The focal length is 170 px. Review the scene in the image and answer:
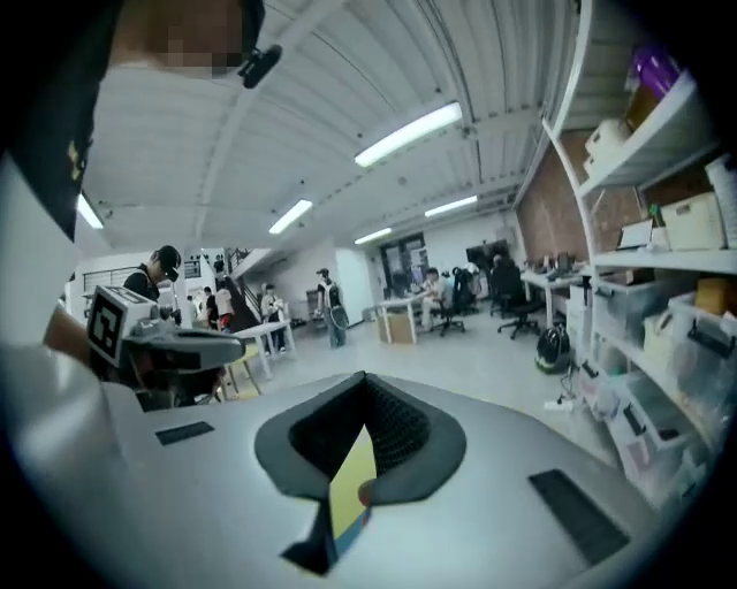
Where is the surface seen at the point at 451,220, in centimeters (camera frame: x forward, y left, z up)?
(473.6, -255.6, 206.9)

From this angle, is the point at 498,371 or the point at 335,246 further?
the point at 335,246

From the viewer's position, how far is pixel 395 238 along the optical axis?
5.237 m

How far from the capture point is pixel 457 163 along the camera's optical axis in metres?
2.513

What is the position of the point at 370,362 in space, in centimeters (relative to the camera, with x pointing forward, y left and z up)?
(242.5, -4.6, -108.5)

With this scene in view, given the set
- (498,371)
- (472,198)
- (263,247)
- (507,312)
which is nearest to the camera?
(498,371)

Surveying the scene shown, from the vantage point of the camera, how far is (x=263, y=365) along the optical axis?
227.4 cm

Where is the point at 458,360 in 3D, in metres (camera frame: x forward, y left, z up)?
(1.936, -1.147, -0.898)

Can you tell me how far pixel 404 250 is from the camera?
5168 millimetres

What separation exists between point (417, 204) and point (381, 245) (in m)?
1.739

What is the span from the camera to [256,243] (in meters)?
4.009

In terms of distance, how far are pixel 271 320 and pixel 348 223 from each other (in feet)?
10.253

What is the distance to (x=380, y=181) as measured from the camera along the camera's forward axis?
287.1cm

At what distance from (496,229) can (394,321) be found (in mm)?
4189

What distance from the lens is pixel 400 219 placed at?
4377 mm

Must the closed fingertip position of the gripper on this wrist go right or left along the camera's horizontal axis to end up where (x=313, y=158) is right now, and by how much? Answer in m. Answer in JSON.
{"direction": "left", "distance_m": 0.706}

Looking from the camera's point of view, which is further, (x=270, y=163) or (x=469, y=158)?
(x=469, y=158)

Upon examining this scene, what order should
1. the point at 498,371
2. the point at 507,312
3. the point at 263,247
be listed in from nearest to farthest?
the point at 498,371 → the point at 507,312 → the point at 263,247

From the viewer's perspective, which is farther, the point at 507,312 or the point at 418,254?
the point at 418,254

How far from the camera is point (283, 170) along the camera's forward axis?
2022 millimetres

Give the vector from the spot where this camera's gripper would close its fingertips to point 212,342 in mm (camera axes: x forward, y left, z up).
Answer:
(28, 146, 0)

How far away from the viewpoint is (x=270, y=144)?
4.950 feet

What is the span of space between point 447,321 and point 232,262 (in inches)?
308.13

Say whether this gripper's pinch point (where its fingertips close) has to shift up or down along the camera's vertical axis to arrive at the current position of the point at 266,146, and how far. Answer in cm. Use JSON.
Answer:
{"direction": "up", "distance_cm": 171.8}

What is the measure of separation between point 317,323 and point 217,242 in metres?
3.338

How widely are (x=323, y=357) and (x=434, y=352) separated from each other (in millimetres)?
1891

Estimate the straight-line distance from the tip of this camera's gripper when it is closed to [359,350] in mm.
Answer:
3102
